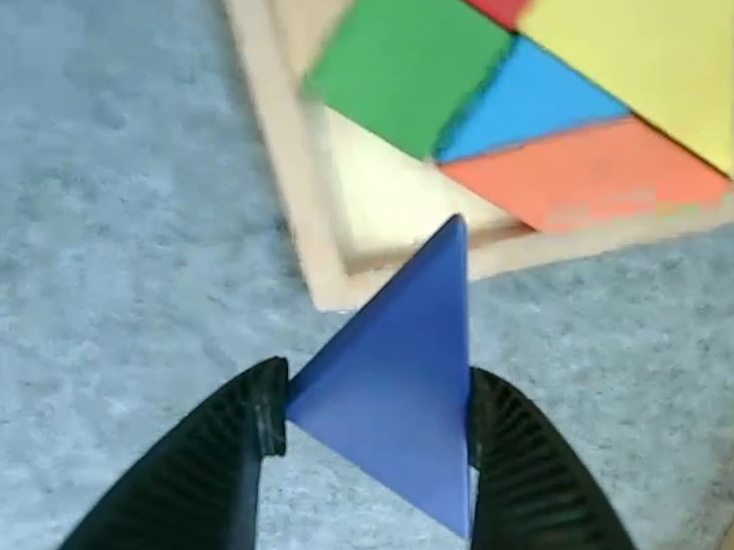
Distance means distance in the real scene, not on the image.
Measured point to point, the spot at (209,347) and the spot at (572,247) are 10.7 centimetres apart.
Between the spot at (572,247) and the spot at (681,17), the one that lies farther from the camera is the spot at (572,247).
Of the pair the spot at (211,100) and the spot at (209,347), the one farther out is the spot at (209,347).
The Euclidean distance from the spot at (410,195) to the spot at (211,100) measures 5.6 centimetres.
